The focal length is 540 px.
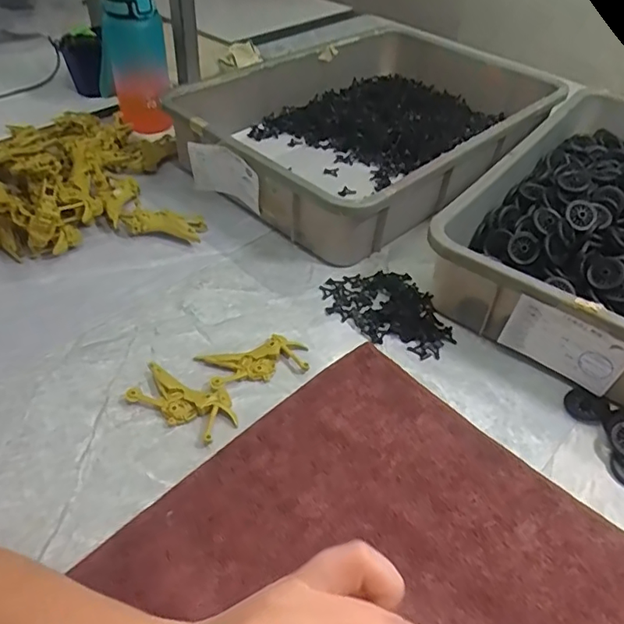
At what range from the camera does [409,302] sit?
0.59m

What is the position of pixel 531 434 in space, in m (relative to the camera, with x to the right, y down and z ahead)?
(0.197, 0.110, 0.487)

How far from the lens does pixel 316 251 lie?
2.122ft

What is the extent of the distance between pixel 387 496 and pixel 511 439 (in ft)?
0.43

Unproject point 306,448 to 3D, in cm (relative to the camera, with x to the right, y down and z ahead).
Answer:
(-0.4, 11.4, 45.7)

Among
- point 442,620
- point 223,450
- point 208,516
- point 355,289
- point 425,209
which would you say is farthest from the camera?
point 425,209

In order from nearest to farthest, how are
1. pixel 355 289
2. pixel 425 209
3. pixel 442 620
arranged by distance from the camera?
pixel 442 620, pixel 355 289, pixel 425 209

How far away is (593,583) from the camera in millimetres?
389

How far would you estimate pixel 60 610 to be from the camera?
243 mm

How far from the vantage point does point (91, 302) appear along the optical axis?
58.3cm

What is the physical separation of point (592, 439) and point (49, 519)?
0.46 metres

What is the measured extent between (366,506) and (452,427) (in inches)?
4.31

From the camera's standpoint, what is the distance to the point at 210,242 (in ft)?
2.20

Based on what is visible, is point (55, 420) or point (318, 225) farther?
point (318, 225)

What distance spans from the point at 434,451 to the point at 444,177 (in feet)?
1.18

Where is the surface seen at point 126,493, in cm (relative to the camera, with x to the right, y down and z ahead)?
(-14.5, 14.2, 42.6)

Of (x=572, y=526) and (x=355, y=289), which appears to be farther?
(x=355, y=289)

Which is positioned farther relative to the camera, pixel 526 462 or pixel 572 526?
pixel 526 462

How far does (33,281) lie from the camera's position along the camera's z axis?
2.011 feet

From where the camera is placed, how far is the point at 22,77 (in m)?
0.91

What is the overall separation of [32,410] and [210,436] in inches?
6.48

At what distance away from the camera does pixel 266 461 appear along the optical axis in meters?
0.45

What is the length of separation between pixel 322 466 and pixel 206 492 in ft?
0.31
